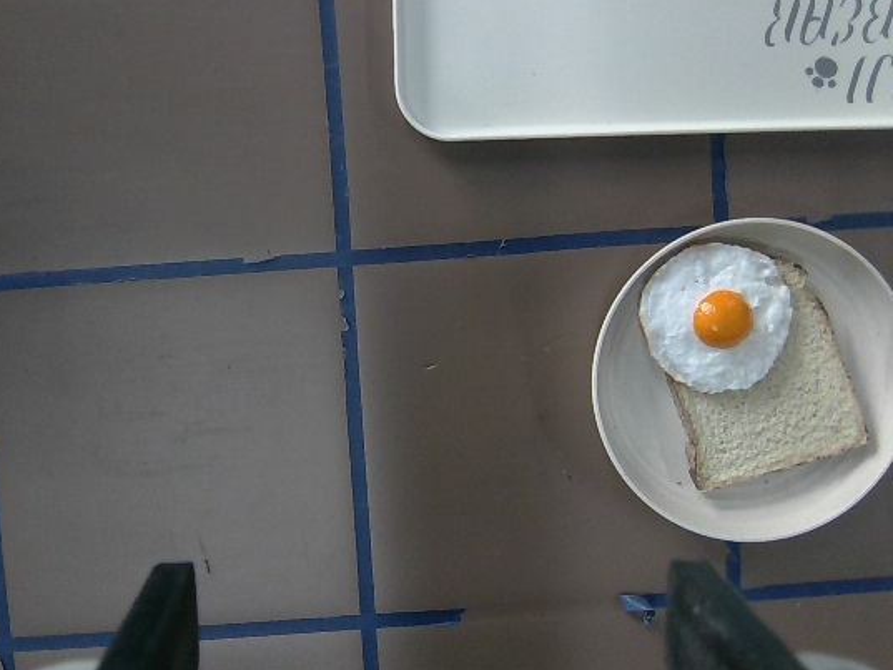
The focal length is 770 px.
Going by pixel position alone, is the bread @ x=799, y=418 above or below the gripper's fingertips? above
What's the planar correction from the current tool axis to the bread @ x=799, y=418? right by 25.2 cm; down by 4.7 cm
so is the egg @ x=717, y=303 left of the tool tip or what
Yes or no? no
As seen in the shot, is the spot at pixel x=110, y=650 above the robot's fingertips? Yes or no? no
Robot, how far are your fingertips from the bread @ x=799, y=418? 40.4 cm
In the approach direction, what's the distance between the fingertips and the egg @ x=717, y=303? 30.2 cm
